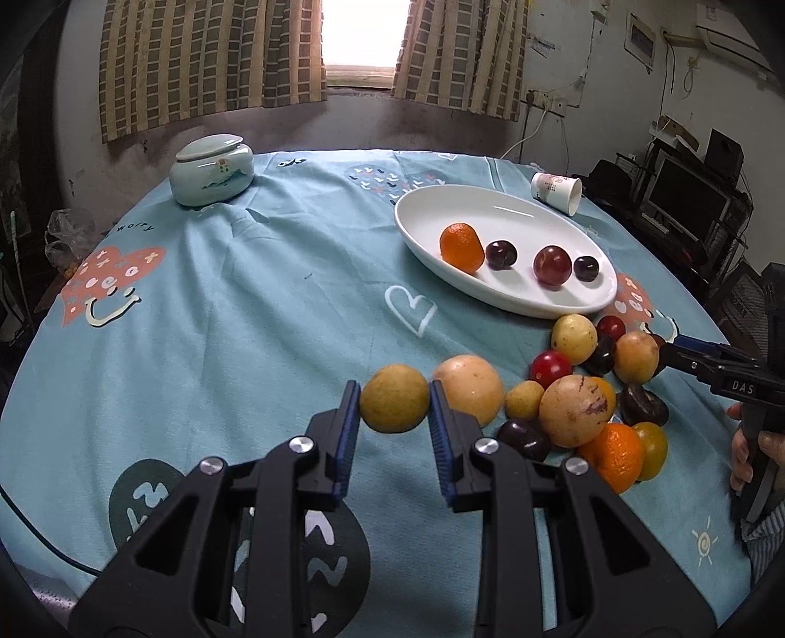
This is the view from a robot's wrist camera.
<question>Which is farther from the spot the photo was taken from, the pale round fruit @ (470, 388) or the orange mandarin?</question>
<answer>orange mandarin</answer>
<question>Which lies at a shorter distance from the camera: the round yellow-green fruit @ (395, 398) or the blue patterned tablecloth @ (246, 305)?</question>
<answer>round yellow-green fruit</answer>
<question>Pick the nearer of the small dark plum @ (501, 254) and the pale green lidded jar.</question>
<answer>small dark plum</answer>
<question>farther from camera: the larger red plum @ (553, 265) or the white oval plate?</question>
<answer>white oval plate</answer>
